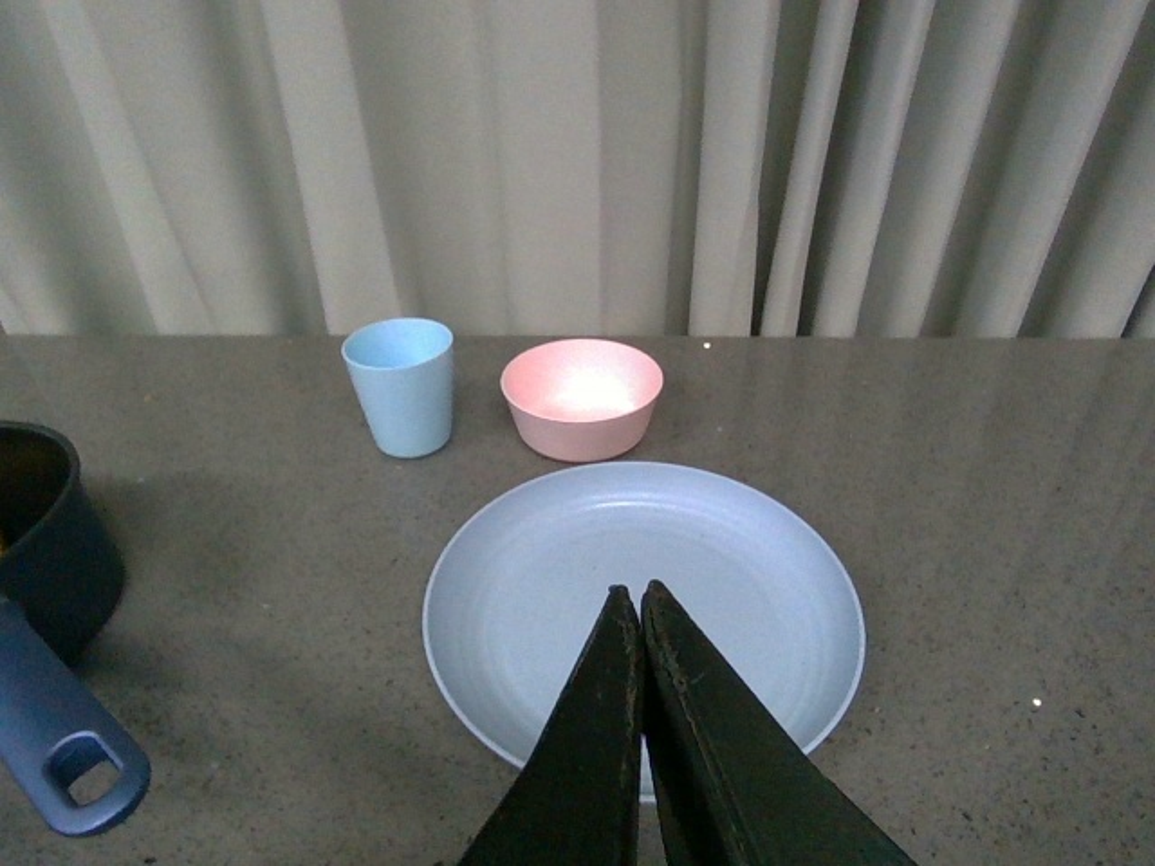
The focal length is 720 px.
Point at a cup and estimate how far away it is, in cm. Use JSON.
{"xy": [387, 350], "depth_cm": 52.2}
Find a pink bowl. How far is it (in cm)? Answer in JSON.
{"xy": [580, 396], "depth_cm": 57.2}
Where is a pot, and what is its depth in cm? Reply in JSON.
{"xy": [62, 569], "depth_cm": 35.9}
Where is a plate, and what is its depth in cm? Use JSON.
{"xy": [515, 594], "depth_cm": 39.8}
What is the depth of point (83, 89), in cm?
56.3
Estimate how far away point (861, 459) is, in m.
0.52
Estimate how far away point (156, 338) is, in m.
0.69
